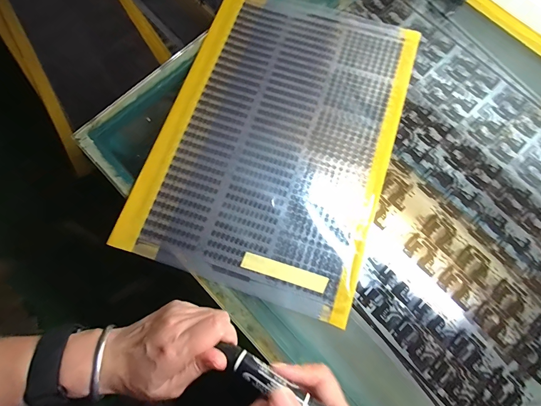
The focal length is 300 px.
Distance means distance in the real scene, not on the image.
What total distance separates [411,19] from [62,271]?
1.383 m

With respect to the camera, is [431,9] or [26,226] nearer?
[431,9]

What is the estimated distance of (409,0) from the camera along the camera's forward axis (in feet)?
1.599

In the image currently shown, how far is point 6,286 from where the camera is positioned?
1.086 meters

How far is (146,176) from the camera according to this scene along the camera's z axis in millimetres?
429

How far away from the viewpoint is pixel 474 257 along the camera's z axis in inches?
15.65

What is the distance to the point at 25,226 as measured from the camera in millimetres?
1185

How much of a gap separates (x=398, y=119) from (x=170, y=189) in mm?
344

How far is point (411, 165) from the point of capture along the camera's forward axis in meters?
0.425

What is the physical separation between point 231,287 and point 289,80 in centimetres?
31.4

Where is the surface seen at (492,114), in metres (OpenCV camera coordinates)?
(0.334, -0.133, 0.440)

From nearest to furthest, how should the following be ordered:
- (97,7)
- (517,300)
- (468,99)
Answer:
1. (517,300)
2. (468,99)
3. (97,7)

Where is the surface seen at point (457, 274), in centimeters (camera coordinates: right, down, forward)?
(24.5, 9.3, 39.5)

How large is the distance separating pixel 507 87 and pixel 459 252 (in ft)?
0.902

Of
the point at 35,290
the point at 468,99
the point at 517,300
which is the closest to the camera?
the point at 517,300

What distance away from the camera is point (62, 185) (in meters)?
1.300

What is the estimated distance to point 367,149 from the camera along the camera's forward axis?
43.1cm

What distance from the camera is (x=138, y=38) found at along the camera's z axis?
759 mm

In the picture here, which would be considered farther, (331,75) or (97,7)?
(97,7)

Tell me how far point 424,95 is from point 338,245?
0.875 ft

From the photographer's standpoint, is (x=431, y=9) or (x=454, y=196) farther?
(x=431, y=9)

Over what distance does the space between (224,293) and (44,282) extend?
1.092 m

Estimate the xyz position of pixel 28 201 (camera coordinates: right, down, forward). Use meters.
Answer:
(-0.992, -0.009, 1.286)
